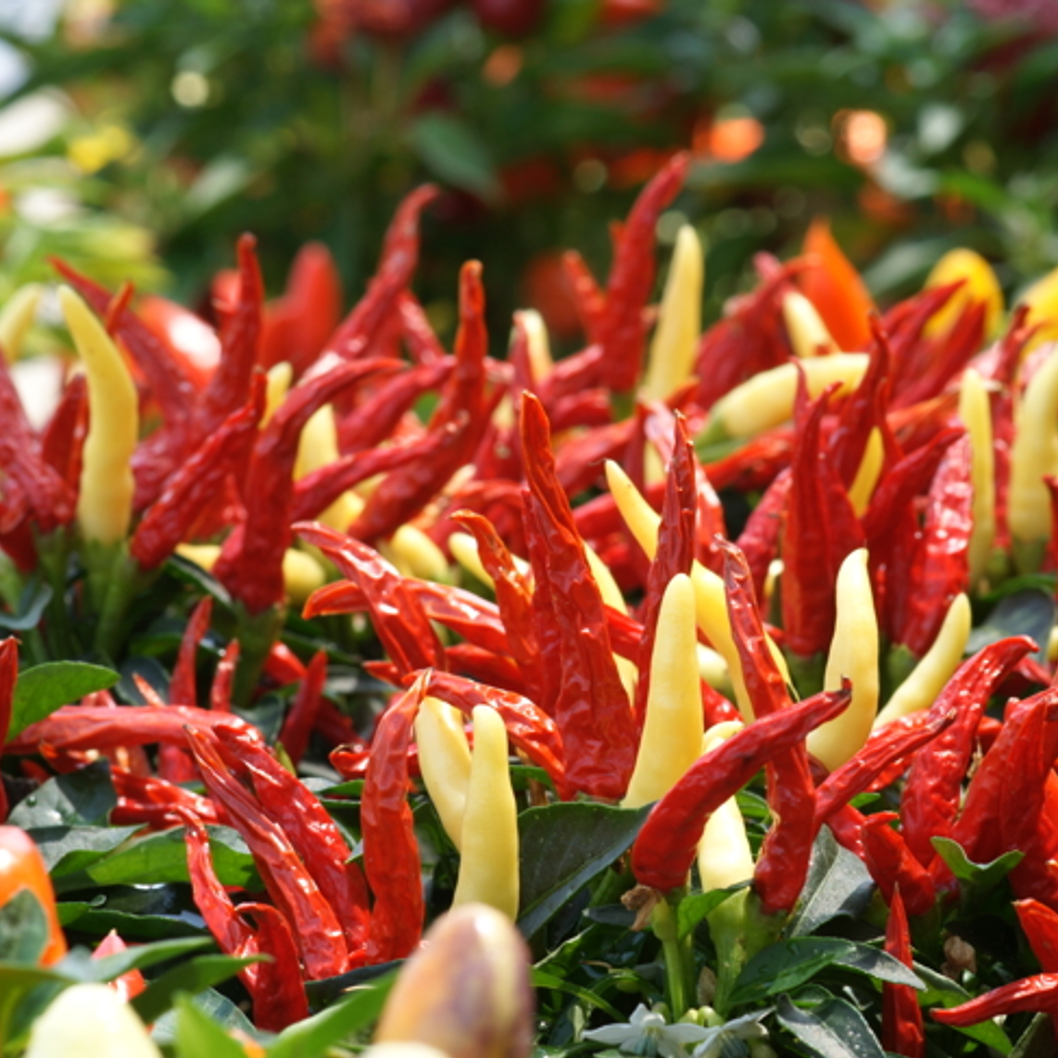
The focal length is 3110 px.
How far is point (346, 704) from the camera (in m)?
0.556
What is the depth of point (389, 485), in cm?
56.0
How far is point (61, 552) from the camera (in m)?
0.538
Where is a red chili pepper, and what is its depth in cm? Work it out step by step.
Pixel: (570, 628)
Edges: (526, 396), (605, 794)
Span in the image = √((605 − 526)² + (794 − 396)²) = 406 px
True span ≈ 6.0 cm
Distance = focal length × true span ÷ span in the image = 3110 × 6.0 ÷ 406 = 46.0 cm
